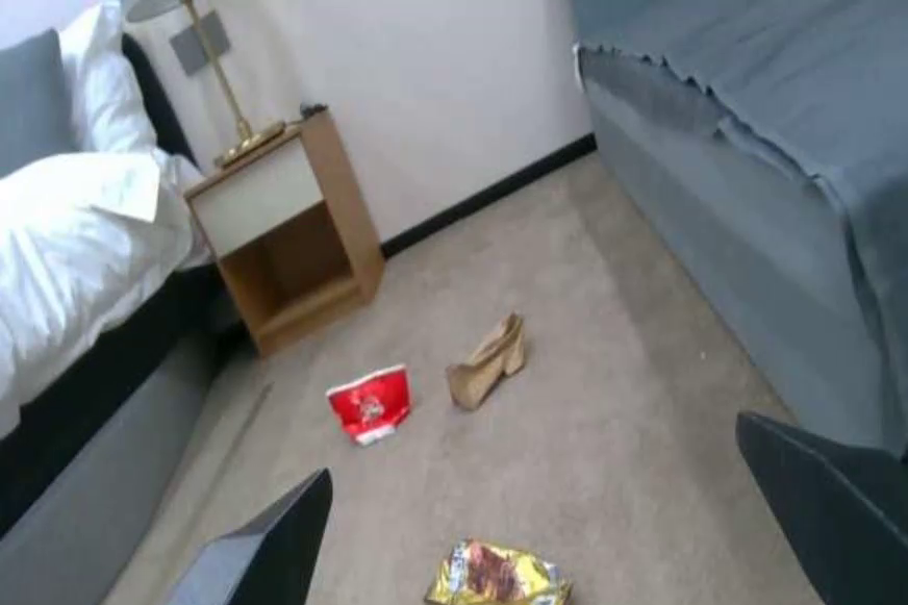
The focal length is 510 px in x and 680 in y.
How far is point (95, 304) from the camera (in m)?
1.101
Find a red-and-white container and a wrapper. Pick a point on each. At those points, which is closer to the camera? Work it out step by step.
Red-and-white container: at (370, 404), depth ≈ 99.9 cm
Wrapper: at (484, 576), depth ≈ 63.0 cm
Comparison: 63.0 < 99.9
Answer: wrapper
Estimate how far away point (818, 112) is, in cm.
41.1
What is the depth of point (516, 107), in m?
1.707
